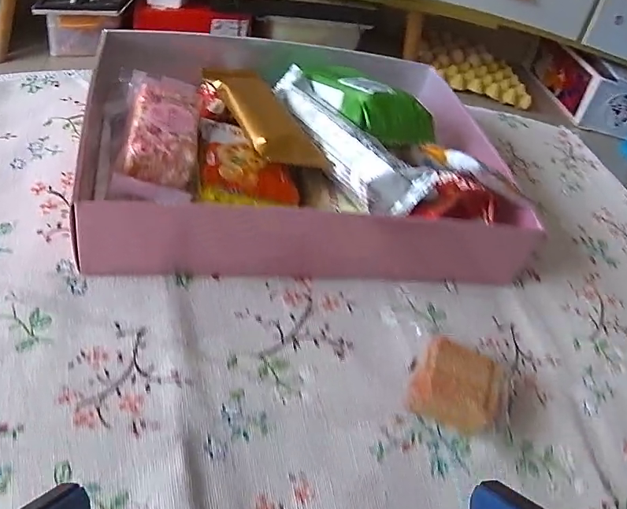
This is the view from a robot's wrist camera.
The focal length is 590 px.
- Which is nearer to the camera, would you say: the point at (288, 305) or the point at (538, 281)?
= point at (288, 305)
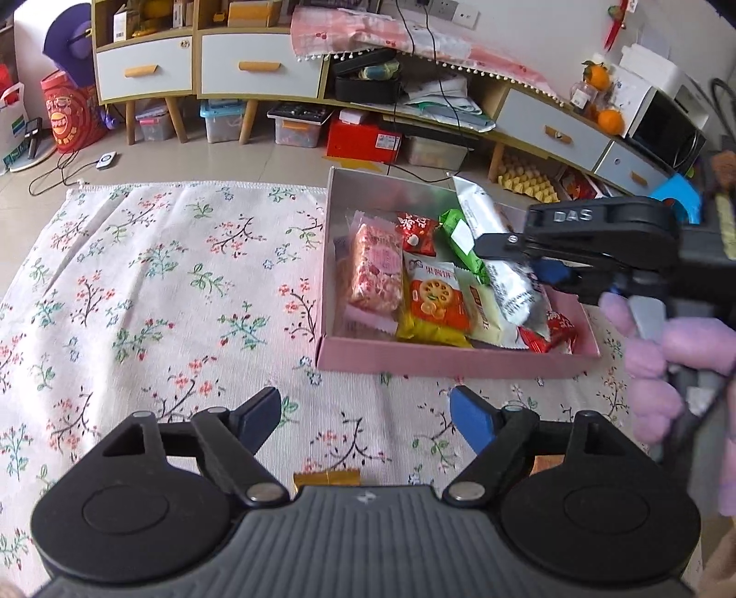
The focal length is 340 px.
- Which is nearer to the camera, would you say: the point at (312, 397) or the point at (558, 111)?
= point at (312, 397)
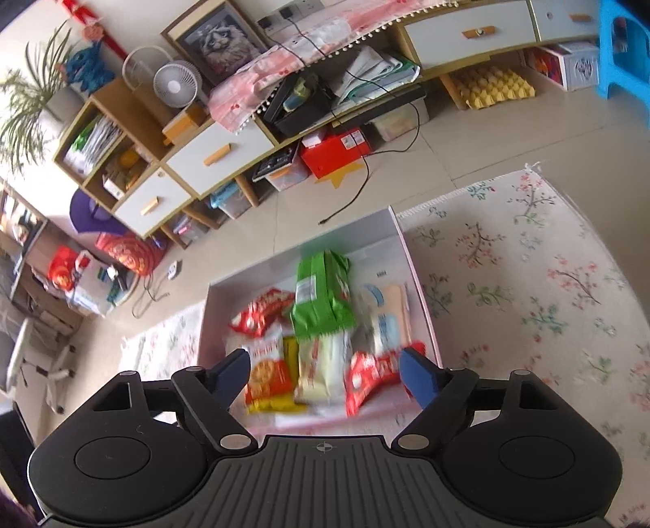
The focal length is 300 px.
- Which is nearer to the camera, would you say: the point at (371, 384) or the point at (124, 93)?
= point at (371, 384)
